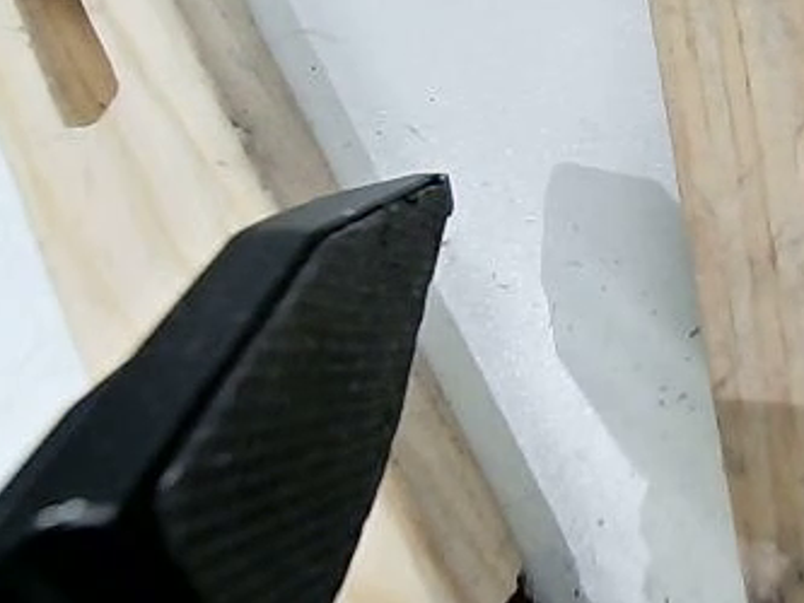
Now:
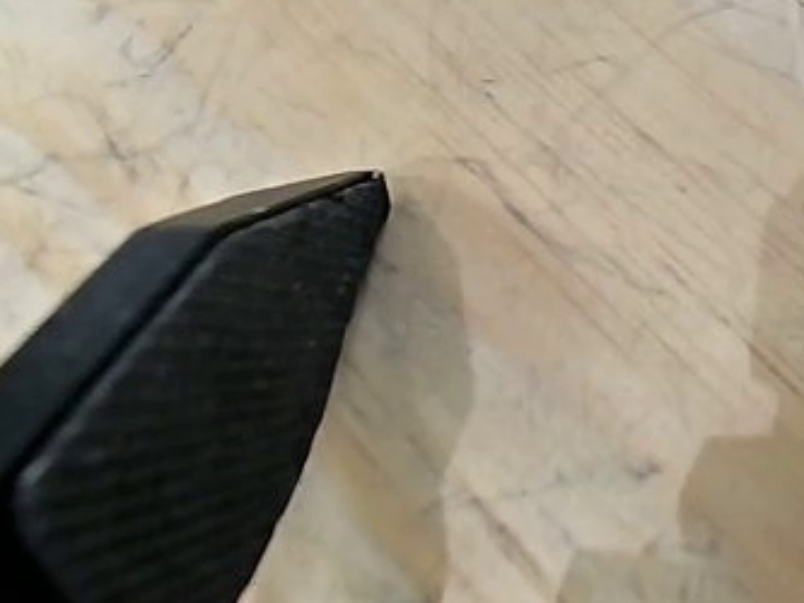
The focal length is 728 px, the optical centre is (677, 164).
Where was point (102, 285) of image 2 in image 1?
on the gripper
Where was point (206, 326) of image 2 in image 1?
on the gripper
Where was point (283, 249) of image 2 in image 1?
on the gripper
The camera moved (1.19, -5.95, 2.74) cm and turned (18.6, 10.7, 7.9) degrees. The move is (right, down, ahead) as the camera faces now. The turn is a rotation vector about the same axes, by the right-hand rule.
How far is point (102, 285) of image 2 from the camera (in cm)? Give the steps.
Same point in image 1: it moves with the camera, so can't triangulate
Depth ≈ 6.3 cm
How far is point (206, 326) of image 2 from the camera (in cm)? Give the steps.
Same point in image 1: it moves with the camera, so can't triangulate
Depth ≈ 6.5 cm
